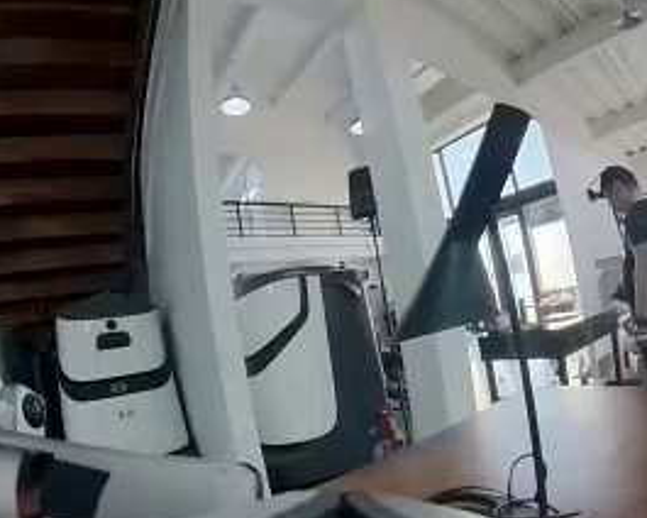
What is the depth value of the point at 594,216?
The camera is 5.41 m from the point at 594,216.

depth from camera for the point at 372,40
About 1.75 m from the camera.

distance from camera to the point at 145,42?
It's 1.70 m away.

The point at 372,40 from the point at 145,42, distance?
That's roughly 1.14 m.

What is the distance between the camera and the point at 284,37?
Its depth is about 5.83 m.

Which is the far one, the point at 84,323 or the point at 286,186?
The point at 286,186.

distance from camera to the point at 626,128?
I'd say 3.47 m.

